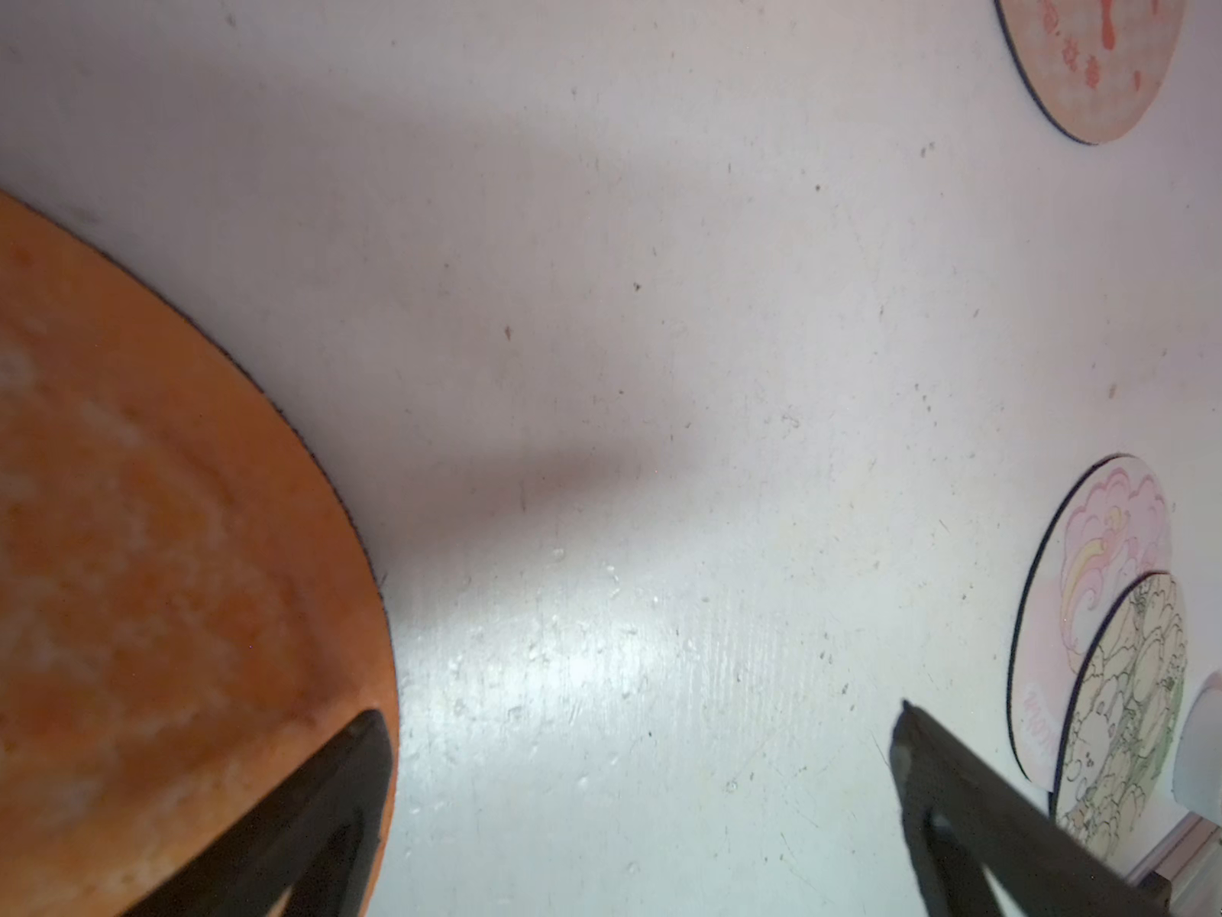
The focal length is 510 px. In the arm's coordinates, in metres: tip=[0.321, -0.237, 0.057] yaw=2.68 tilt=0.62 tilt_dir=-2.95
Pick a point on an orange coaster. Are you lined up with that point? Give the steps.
Orange coaster: pixel (98, 516)
Where the gripper would land if lowered vertically: (550, 644)
Offset right in the picture ≈ -0.080 m
Offset up in the picture ≈ 0.042 m
Picture right, in the arm's axes = (cos(yaw), sin(yaw)) = (cos(2.68), sin(2.68)) = (-0.895, 0.445)
Picture up, in the arm's axes = (-sin(yaw), cos(yaw)) = (-0.445, -0.895)
Move = offset right × picture right + offset up × picture up = -0.080 × (-0.895, 0.445) + 0.042 × (-0.445, -0.895) = (0.053, -0.073) m
Target = tip + move = (0.321, -0.237) + (0.053, -0.073) = (0.374, -0.310) m
Distance to move = √(0.053² + (-0.073)²) = 0.090 m
Lined up (within 0.02 m)? 0.090 ≥ 0.02, so no
